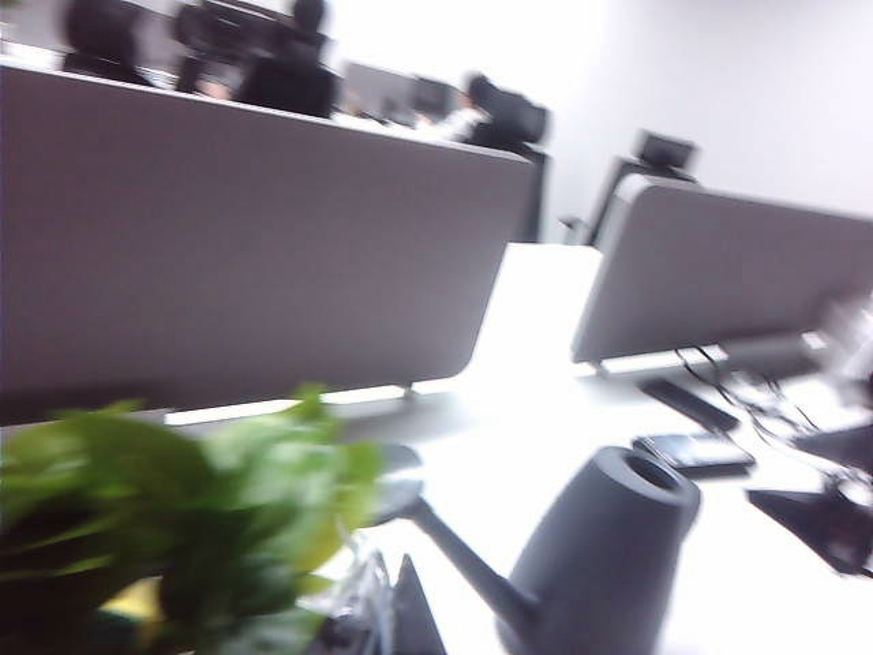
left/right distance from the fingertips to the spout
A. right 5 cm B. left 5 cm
A. right 5 cm
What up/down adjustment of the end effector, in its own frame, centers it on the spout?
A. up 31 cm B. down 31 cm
B. down 31 cm
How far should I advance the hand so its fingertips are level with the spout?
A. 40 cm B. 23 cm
B. 23 cm
